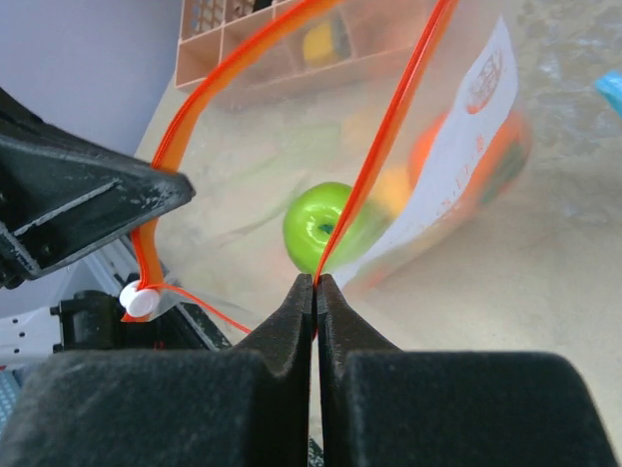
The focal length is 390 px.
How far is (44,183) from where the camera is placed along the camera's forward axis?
0.18 metres

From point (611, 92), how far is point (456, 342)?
243 mm

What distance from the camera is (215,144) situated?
0.60 meters

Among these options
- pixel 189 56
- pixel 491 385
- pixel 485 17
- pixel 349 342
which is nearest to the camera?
pixel 491 385

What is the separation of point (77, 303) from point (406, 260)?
1.350 feet

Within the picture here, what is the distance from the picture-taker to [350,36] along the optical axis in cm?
42.9

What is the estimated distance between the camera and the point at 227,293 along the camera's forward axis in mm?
550

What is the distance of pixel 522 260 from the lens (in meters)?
0.36

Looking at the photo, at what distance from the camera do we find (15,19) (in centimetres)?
53.0

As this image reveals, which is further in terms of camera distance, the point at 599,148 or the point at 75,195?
the point at 599,148

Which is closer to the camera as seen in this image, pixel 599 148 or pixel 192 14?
pixel 599 148

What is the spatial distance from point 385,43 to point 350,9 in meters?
0.06

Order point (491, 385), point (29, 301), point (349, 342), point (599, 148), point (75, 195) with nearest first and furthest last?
point (491, 385)
point (349, 342)
point (75, 195)
point (599, 148)
point (29, 301)

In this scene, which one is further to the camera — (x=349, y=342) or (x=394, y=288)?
(x=394, y=288)

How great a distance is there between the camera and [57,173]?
0.597 feet

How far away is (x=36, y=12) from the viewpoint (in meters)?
0.54

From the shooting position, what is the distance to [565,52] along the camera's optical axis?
14.11 inches

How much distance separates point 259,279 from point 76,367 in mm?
492

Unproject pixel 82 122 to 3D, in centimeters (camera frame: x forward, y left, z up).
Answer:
(65.2, 37.9, 18.3)

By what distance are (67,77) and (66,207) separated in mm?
538

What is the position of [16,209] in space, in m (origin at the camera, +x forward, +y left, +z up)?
(0.183, 0.137, 0.011)

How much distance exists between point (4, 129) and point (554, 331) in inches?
16.01

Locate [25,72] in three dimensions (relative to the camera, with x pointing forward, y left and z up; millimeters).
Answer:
(566, 409, 230)
